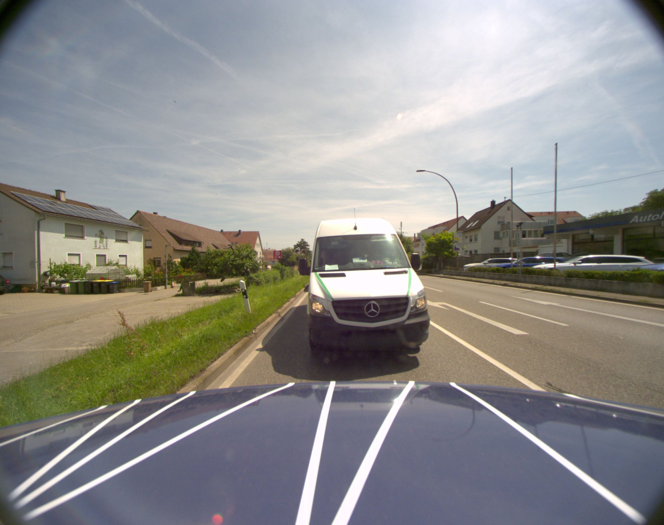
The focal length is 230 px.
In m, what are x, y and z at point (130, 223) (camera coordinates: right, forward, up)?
(-24.79, 28.49, 5.03)

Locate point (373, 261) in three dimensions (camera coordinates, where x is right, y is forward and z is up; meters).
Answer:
(0.90, 5.20, 0.08)

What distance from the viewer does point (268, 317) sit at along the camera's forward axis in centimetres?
638

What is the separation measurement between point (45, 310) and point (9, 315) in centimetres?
134

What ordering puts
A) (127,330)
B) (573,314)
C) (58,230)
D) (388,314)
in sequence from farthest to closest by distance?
(58,230) > (127,330) > (573,314) > (388,314)

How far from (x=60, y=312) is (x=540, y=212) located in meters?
90.2

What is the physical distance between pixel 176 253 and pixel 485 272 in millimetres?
40270

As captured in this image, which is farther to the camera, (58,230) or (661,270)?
(58,230)

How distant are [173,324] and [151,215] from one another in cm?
3942

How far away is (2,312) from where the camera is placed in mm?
12544

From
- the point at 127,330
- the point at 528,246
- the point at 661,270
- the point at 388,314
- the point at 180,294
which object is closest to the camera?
the point at 388,314

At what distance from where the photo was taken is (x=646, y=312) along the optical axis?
6659 mm

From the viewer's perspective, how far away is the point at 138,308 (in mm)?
12506

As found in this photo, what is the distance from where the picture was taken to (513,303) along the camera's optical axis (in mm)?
8344

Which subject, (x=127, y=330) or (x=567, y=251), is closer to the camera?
(x=127, y=330)

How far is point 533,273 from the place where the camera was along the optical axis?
1286 centimetres

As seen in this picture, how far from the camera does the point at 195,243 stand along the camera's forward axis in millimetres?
41125

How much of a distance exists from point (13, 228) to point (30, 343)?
21.8 meters

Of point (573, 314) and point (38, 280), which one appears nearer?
point (573, 314)

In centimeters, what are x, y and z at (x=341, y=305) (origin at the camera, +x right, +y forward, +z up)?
(11, 327, -57)

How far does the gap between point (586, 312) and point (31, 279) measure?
34.7 m

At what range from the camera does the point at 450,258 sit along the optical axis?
25035mm

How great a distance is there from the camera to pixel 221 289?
17844 millimetres
